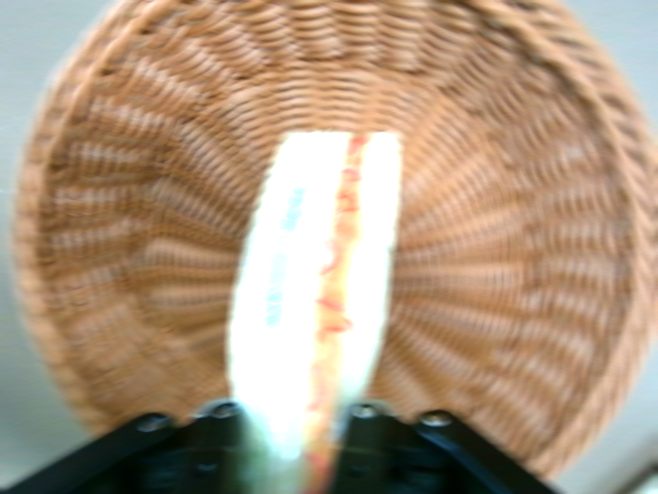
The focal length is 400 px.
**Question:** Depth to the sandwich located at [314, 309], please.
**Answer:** approx. 5.1 inches

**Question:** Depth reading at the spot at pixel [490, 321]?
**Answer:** approx. 8.9 inches

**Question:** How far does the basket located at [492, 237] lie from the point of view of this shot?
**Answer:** approx. 8.3 inches

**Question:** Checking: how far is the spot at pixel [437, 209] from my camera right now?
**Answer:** approx. 8.3 inches

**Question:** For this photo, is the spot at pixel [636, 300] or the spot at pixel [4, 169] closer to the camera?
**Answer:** the spot at pixel [636, 300]

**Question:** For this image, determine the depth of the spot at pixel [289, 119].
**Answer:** approx. 8.0 inches

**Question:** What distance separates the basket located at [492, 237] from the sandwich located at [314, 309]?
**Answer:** approx. 4.9 inches

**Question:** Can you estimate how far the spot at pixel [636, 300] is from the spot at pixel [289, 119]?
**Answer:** approx. 7.0 inches

